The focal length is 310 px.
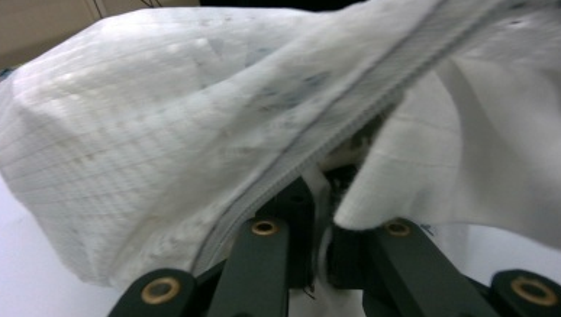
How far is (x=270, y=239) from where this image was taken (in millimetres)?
67

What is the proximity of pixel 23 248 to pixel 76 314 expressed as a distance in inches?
3.18

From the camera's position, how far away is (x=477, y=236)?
0.781 ft

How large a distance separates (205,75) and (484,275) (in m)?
0.233

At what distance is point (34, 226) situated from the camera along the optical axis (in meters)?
0.257

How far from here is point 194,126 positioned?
0.260ft

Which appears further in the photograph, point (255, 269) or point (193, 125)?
point (193, 125)

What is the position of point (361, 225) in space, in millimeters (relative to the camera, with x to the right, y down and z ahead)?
(19, 15, 72)

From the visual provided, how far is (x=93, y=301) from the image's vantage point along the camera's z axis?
0.212 m

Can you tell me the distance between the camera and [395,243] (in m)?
0.064

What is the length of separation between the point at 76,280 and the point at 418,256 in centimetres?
24.6

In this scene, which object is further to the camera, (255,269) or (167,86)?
(167,86)

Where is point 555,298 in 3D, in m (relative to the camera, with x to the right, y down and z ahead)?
(0.047, 0.024, 0.053)

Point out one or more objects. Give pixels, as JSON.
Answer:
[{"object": "zipper band", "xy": [341, 119]}]

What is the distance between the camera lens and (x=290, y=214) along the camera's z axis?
0.260ft

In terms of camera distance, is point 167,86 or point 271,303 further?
point 167,86

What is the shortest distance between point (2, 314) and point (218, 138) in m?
0.236

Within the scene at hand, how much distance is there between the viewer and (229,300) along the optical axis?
0.051 m
